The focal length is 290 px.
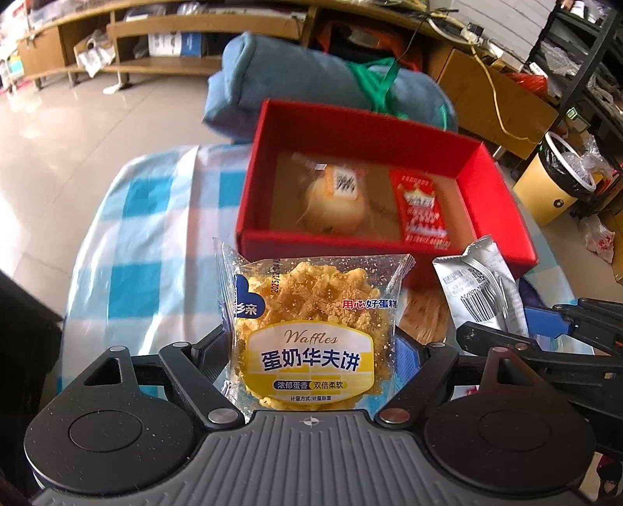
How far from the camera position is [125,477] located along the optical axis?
0.115 feet

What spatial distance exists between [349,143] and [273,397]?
300 millimetres

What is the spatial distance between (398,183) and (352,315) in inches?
9.62

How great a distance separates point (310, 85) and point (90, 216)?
589 mm

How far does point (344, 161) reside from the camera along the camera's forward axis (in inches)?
13.46

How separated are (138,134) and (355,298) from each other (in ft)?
2.89

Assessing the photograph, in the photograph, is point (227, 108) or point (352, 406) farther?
point (227, 108)

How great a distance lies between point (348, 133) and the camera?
31.6cm

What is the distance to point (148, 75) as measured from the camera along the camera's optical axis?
0.87 metres

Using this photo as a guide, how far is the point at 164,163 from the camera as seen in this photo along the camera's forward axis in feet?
0.99

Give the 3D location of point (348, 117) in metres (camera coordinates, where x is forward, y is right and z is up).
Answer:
(0.298, 0.042, 0.164)

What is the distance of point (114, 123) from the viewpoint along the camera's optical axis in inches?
28.24

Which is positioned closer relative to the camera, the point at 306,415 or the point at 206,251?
the point at 306,415

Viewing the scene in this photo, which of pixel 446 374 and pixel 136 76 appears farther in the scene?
pixel 136 76

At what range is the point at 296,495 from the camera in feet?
0.13

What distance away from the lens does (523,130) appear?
68.9cm

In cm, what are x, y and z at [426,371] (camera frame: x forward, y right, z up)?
(7.9, 3.5, -3.3)
